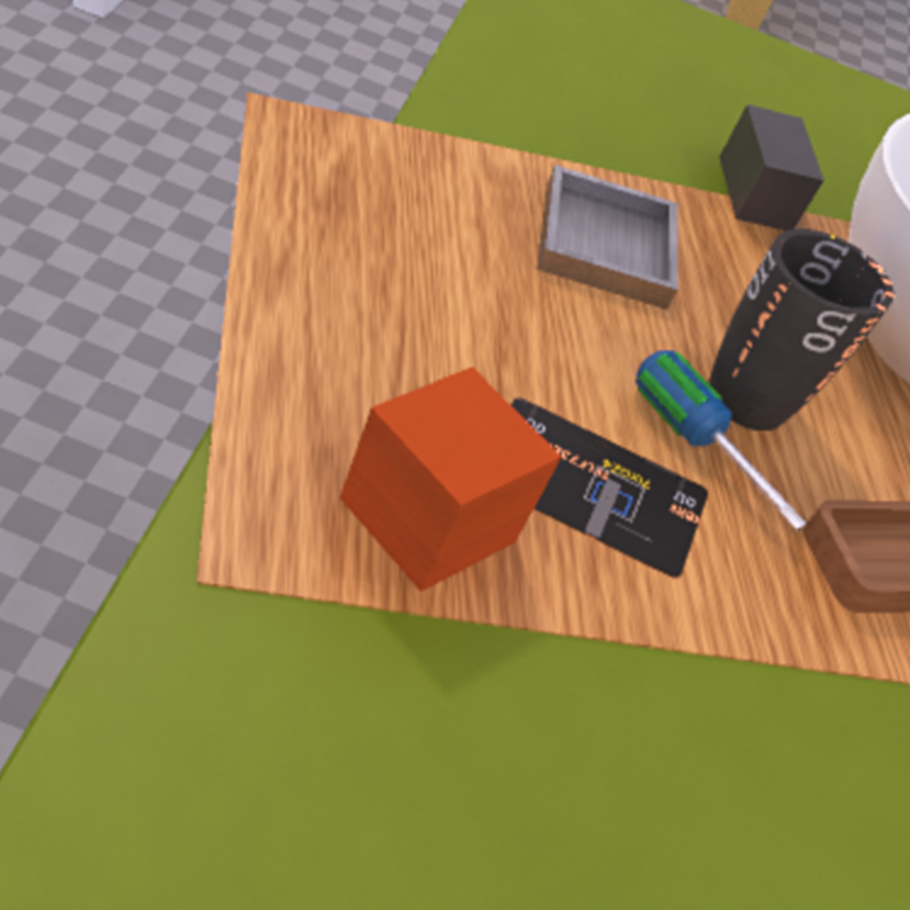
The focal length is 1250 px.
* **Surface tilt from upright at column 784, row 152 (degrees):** 90
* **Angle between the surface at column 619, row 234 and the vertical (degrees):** 90
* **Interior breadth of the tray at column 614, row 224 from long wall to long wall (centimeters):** 6
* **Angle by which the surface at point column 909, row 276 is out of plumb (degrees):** 9
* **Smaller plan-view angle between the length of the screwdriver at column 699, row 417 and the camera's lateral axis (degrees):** 55
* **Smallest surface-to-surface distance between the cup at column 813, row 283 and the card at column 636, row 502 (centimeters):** 5
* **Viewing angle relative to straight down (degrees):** 46
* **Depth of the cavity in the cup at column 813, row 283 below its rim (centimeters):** 7
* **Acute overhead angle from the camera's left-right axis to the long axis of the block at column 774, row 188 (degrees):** 89
